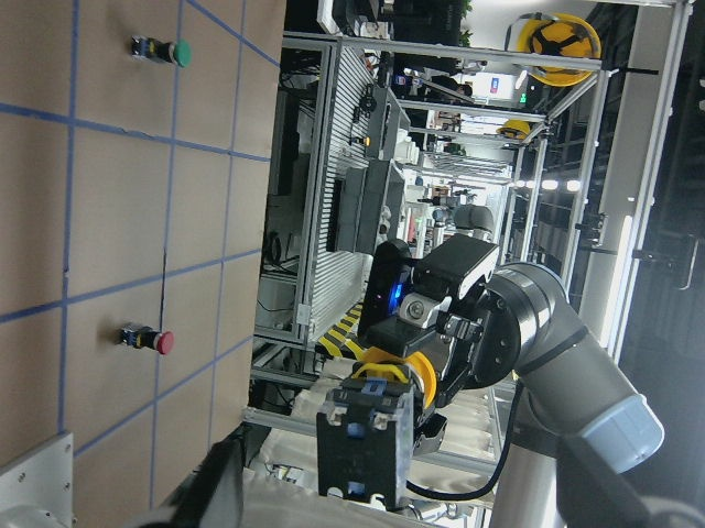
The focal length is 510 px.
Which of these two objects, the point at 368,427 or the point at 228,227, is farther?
the point at 228,227

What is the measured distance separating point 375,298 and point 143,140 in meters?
0.580

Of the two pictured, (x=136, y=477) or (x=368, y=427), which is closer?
(x=368, y=427)

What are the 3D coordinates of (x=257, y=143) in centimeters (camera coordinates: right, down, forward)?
(-23.8, -29.7, 123.7)

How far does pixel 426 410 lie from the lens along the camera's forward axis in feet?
1.009

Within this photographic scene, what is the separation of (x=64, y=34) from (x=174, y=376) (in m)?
0.650

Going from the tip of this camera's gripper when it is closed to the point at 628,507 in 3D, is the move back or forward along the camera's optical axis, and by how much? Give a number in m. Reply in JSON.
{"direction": "back", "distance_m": 0.050}

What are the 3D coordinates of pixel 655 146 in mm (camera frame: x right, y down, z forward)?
(703, -279, 1192)

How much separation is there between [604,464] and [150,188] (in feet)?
2.762

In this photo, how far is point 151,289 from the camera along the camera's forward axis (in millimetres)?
897

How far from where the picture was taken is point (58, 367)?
0.706 metres

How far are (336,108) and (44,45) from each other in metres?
1.394

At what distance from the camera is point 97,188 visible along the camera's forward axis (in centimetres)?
72.1

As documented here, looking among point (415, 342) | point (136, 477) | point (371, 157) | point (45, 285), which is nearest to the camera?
point (415, 342)

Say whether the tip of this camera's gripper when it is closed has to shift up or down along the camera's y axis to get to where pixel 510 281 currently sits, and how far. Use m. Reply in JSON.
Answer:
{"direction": "up", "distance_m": 0.046}

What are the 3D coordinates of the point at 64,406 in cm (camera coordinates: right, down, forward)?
(-41.6, 20.1, 72.8)

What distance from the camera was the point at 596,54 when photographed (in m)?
1.670

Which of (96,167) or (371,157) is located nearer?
(96,167)

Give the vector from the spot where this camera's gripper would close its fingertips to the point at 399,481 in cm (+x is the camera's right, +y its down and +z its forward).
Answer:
(0.8, 4.4, 8.1)

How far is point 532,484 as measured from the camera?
1.683ft

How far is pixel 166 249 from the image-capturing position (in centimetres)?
92.4

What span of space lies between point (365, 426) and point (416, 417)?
6.1cm

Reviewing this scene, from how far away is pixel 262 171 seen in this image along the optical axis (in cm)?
130.8

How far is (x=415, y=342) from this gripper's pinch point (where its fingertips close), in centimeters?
11.9

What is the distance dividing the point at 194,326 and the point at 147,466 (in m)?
0.284

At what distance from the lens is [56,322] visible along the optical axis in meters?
0.688

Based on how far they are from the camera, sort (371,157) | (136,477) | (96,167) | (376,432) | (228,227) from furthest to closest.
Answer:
1. (371,157)
2. (228,227)
3. (136,477)
4. (96,167)
5. (376,432)
